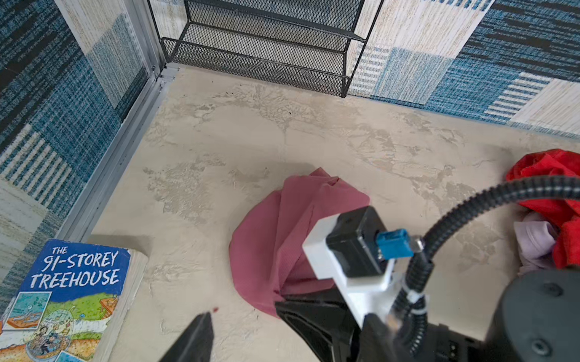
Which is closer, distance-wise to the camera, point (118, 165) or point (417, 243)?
point (417, 243)

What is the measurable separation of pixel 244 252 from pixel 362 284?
0.740 feet

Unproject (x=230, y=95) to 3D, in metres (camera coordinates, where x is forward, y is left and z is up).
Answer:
(0.546, 0.127, 0.170)

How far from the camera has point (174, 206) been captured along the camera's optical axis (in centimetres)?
40.8

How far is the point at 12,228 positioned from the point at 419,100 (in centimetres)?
77.0

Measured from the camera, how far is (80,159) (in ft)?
1.444

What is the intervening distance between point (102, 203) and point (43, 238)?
97 millimetres

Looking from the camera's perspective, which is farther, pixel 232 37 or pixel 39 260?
pixel 232 37

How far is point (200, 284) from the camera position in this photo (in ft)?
1.170

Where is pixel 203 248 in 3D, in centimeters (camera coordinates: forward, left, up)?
(38.1, 13.0, -9.4)

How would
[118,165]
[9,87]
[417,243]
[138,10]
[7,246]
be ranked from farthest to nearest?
[138,10] → [118,165] → [7,246] → [9,87] → [417,243]

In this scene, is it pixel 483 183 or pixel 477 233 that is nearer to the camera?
pixel 477 233

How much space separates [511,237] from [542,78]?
33.2cm

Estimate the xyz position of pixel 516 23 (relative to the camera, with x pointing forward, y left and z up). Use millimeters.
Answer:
(467, -407, 264)

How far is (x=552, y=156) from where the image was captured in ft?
1.545

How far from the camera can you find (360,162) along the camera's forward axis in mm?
498

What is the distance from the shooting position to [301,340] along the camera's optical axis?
0.338 m

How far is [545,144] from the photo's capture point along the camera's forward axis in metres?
0.589

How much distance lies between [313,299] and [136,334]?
25.0cm

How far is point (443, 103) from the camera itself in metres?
0.611

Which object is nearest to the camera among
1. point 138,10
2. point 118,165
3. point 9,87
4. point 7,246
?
point 9,87

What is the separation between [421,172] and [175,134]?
47.7 cm

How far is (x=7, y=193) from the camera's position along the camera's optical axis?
0.325 m
